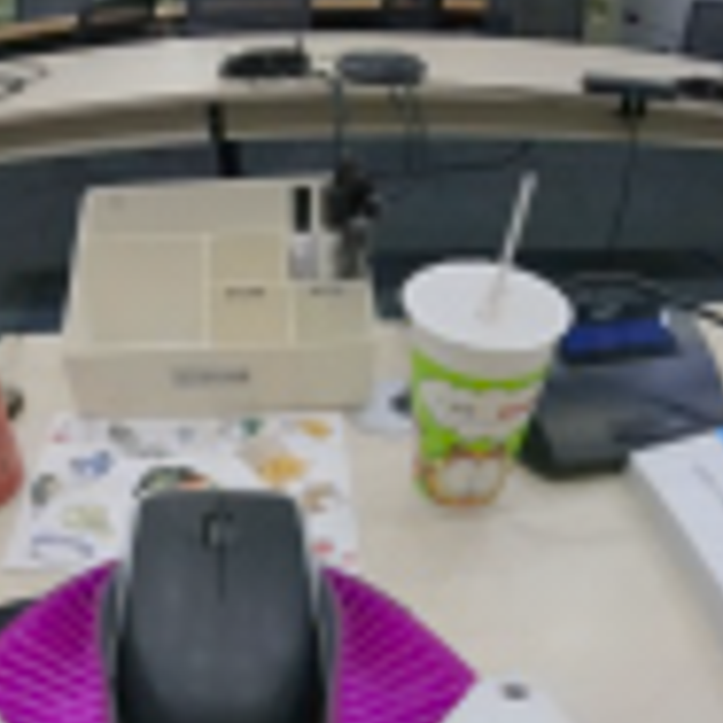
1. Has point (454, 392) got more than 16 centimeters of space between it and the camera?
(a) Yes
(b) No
a
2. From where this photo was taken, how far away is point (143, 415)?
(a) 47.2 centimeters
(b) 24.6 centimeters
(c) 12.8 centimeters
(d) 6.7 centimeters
a
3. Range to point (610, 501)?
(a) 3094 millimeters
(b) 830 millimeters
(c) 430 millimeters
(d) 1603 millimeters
c
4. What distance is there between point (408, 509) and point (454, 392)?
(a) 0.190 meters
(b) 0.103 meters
b
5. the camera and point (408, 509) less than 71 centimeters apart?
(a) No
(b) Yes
b
